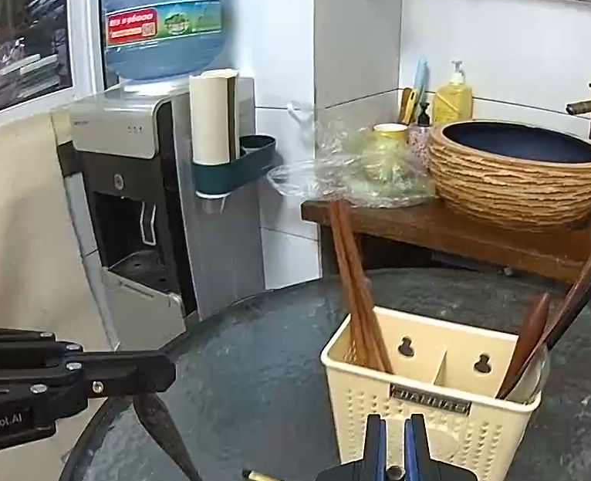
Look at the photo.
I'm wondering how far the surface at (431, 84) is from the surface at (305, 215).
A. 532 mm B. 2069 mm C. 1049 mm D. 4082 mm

A. 532 mm

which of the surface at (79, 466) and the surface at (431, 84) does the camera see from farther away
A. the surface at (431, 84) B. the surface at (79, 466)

A. the surface at (431, 84)

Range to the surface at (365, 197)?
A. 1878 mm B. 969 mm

B. 969 mm

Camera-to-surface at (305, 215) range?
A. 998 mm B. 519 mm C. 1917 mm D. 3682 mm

A. 998 mm

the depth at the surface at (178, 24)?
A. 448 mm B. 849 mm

B. 849 mm

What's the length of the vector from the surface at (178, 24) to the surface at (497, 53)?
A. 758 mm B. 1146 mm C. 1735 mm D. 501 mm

A. 758 mm

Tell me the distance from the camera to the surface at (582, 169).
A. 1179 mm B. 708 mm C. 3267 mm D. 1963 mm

B. 708 mm

